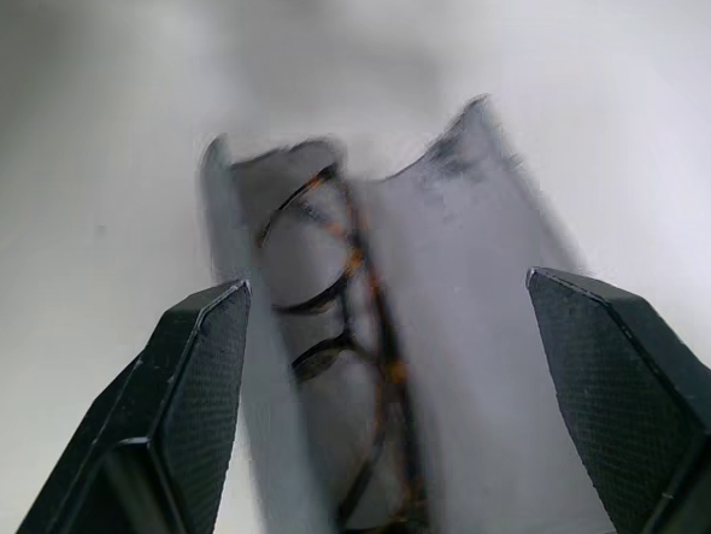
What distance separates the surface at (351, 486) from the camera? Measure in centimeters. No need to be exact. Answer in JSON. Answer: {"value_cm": 15}
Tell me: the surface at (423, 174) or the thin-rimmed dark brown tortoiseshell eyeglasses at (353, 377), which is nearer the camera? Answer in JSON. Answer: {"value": "thin-rimmed dark brown tortoiseshell eyeglasses at (353, 377)"}
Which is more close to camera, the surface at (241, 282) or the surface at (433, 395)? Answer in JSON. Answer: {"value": "surface at (241, 282)"}
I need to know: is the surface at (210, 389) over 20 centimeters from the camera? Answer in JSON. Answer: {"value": false}
